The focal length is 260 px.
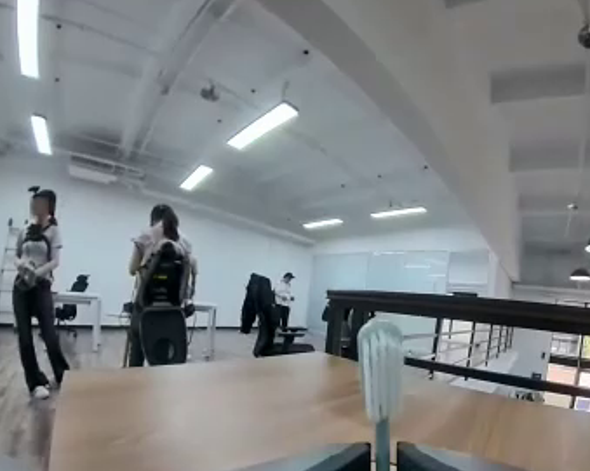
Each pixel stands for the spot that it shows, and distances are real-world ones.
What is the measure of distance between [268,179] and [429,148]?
17.649 ft

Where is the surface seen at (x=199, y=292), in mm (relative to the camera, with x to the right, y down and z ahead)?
(-2449, 1340, 6746)

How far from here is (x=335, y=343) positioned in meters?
1.073

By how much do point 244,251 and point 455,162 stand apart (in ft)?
20.218

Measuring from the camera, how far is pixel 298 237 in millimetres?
7749

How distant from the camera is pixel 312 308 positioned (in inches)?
291.90

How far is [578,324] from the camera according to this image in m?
0.434

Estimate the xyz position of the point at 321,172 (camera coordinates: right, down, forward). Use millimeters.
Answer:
(546, -1412, 6127)

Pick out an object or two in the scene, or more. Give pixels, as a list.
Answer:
- toothbrush [378,386]

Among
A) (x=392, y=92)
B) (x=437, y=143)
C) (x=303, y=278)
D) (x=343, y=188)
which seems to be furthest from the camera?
(x=303, y=278)

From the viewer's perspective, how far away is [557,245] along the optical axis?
15.032ft

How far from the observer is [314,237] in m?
7.666

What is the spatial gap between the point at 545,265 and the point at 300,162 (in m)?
6.524

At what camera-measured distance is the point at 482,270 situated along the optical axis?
5.039m

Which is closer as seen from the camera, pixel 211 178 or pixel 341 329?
pixel 341 329

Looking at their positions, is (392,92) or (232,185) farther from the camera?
(232,185)

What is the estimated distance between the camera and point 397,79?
53.14 inches

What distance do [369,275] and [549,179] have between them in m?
4.643
